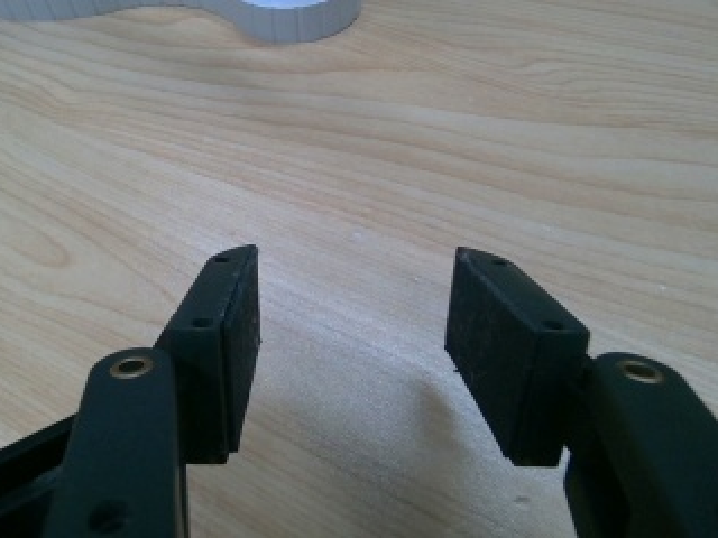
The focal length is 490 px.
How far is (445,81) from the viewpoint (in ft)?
0.619

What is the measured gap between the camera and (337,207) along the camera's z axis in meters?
0.151

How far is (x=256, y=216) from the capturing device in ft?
0.487

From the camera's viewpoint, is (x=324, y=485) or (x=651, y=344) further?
(x=651, y=344)

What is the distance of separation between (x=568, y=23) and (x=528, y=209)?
0.112m

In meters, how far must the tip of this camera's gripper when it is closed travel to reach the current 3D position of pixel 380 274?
0.026

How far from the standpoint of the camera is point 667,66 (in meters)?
0.196

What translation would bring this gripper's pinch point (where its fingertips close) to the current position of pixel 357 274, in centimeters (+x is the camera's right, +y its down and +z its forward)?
(0.1, -0.5, 2.4)

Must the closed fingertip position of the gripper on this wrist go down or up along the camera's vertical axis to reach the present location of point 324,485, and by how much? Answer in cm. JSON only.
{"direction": "down", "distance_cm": 4.0}

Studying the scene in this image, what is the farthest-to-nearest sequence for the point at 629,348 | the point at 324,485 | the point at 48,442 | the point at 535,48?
the point at 535,48 > the point at 629,348 > the point at 324,485 > the point at 48,442

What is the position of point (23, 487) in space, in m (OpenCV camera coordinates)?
(-0.043, 0.028, 0.058)

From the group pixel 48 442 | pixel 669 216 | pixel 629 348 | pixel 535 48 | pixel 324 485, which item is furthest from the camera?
pixel 535 48

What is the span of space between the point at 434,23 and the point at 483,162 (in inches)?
3.42

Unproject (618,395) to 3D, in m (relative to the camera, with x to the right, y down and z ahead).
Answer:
(0.033, 0.016, 0.065)

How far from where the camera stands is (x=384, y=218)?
14.9 cm

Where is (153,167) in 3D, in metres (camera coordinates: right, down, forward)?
(-0.070, -0.035, 0.160)

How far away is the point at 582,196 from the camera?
15.6cm

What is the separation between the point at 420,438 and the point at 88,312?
9.3cm

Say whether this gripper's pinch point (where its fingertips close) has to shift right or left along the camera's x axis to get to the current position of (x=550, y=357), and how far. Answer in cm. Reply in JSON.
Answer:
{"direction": "right", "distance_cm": 2.9}

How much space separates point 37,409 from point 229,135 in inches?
4.16

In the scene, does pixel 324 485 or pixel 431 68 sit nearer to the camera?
pixel 324 485

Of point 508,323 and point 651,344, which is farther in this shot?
point 651,344

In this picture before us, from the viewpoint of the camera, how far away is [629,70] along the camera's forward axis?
0.195m

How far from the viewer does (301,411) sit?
114 mm

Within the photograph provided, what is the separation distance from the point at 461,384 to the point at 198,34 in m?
0.184

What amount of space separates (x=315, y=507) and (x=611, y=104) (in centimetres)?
16.8

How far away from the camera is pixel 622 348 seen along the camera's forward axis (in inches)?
4.98
